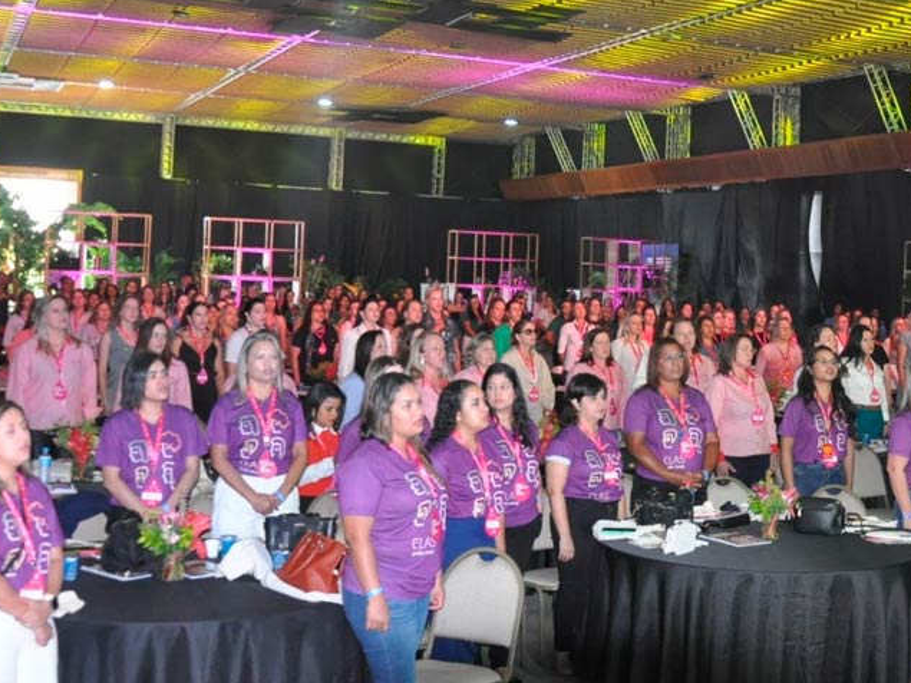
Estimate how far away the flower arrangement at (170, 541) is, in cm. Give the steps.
Opposite edges: (166, 511), (166, 580)
Physical size ≈ 24.0 cm
Apparent size = 580 - 511 = 69 px
Focal length ≈ 1350 px
Distance = focal length * physical size / apparent size = 1350 * 24.0 / 69 = 469.6 cm
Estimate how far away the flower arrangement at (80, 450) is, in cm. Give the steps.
Opposite edges: (78, 425), (78, 479)
Physical size ≈ 28.2 cm
Apparent size = 479 - 425 = 54 px
Distance = focal length * physical size / apparent size = 1350 * 28.2 / 54 = 705.0 cm
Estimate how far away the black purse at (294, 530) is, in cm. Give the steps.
Opposite edges: (265, 536), (332, 531)
Physical size ≈ 23.9 cm
Apparent size = sqrt((332 - 265)^2 + (536 - 531)^2) = 67 px
Distance = focal length * physical size / apparent size = 1350 * 23.9 / 67 = 481.6 cm
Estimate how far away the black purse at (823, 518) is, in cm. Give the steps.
Opposite edges: (795, 518), (846, 518)
Physical size ≈ 23.1 cm
Apparent size = 846 - 795 = 51 px
Distance = focal length * physical size / apparent size = 1350 * 23.1 / 51 = 611.5 cm
